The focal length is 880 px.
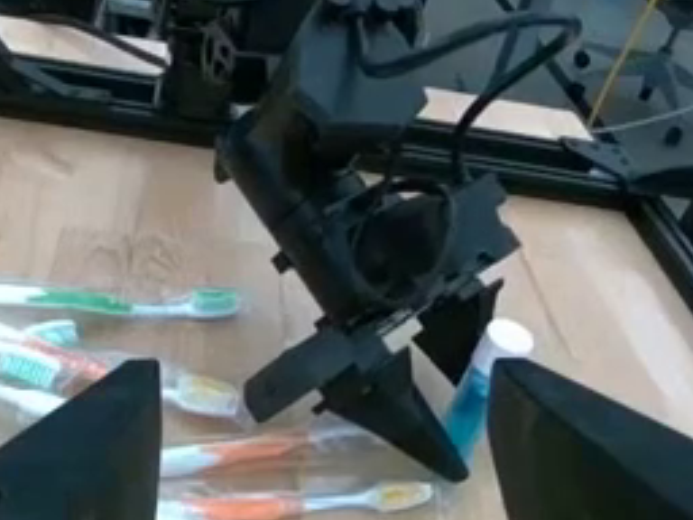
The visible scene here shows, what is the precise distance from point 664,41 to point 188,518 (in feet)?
11.227

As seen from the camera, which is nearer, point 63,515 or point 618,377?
point 63,515

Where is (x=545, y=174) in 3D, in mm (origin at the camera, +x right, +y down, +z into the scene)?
(158, -69, 730)

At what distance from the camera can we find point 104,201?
573 millimetres

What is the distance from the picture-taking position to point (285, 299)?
1.769 ft

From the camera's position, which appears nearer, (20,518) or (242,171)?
(20,518)

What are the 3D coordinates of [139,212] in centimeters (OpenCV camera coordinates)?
(-13.9, -3.2, 57.2)

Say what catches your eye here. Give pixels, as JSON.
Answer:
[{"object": "blue bottle", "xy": [475, 396]}]

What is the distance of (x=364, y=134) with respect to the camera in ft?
1.240

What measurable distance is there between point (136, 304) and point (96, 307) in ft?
0.083

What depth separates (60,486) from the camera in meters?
0.068

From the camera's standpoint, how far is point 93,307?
48.0 cm

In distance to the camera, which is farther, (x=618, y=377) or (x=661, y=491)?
(x=618, y=377)

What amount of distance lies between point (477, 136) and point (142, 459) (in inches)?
26.89

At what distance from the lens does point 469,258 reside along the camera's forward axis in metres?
0.420

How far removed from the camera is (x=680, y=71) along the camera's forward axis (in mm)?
3338

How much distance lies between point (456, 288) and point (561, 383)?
13.13 inches

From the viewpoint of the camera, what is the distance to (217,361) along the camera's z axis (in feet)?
1.568
